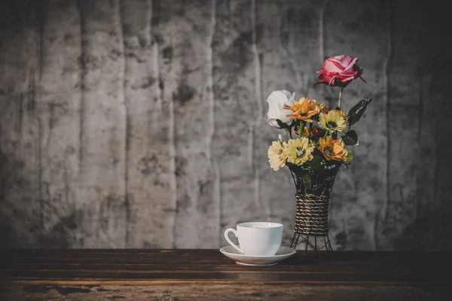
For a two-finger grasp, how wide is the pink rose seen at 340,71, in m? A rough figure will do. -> Roughly 0.08 m.
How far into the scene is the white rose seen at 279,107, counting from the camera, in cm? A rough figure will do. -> That's 146 cm.
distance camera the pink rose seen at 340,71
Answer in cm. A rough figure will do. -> Depth: 143 cm.
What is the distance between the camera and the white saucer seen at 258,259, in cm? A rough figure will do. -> Roughly 139 cm from the viewpoint.
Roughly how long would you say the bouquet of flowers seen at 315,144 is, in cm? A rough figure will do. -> Best guess, 36 cm.
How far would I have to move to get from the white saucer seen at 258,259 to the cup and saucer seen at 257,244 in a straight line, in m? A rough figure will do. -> roughly 0.03 m
